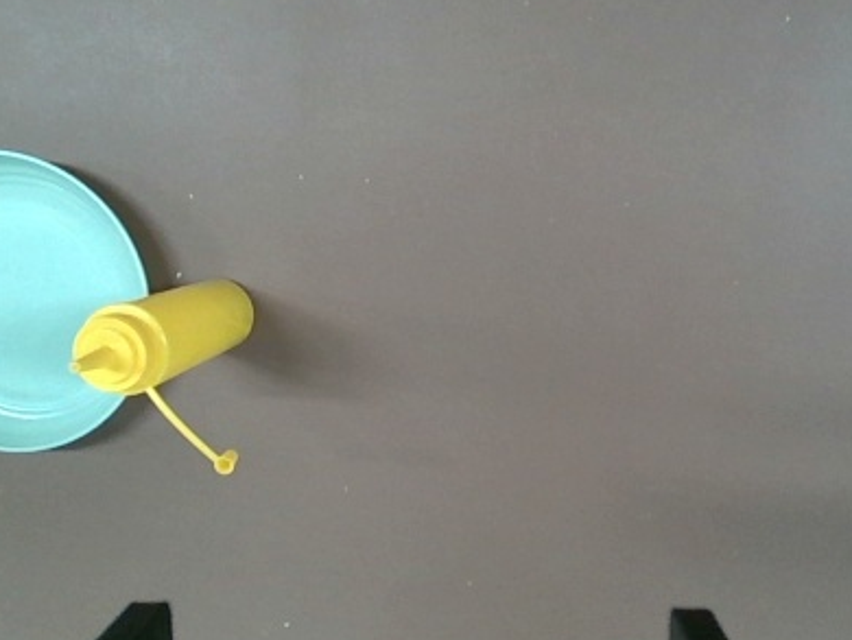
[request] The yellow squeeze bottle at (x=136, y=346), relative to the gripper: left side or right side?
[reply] I'm going with left.
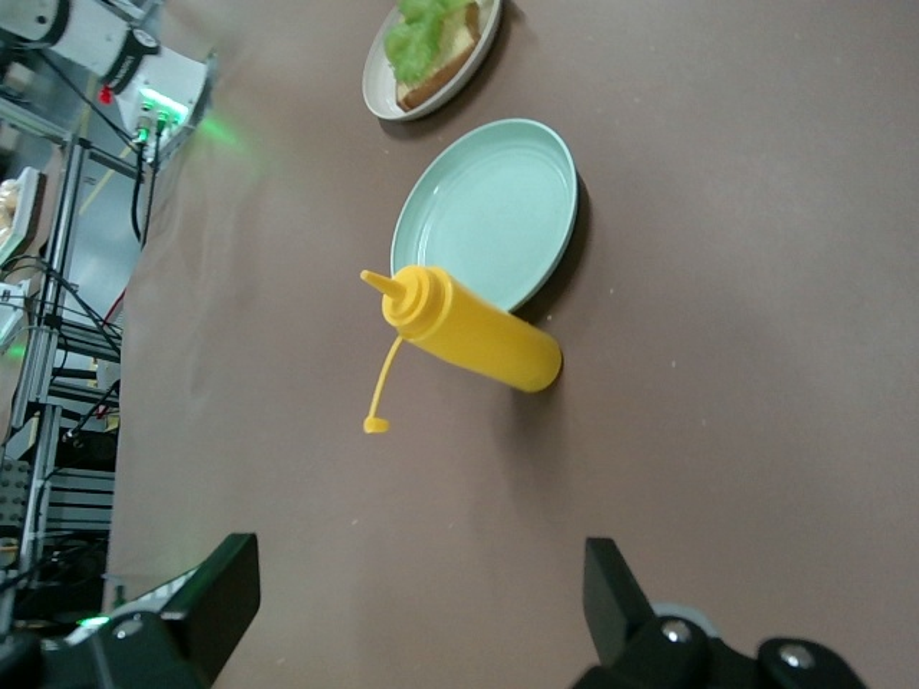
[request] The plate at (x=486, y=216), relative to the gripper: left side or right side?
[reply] I'm going with right.
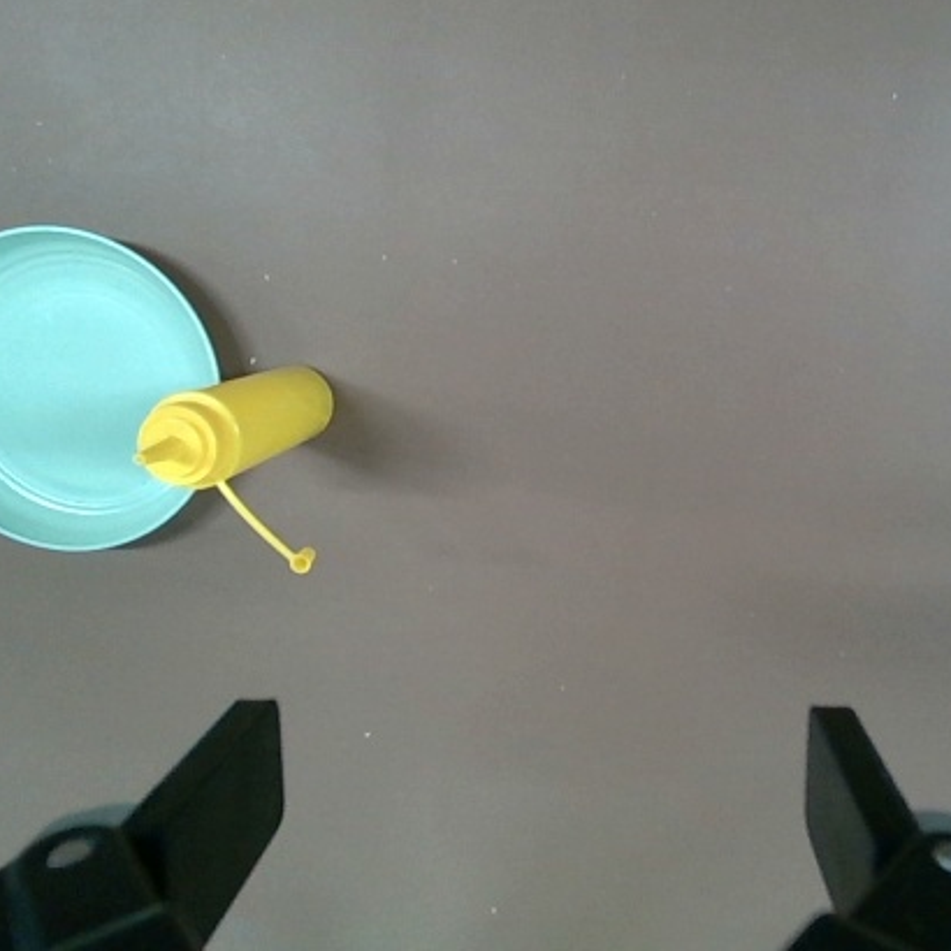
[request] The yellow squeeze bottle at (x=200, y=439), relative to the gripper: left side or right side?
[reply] I'm going with left.
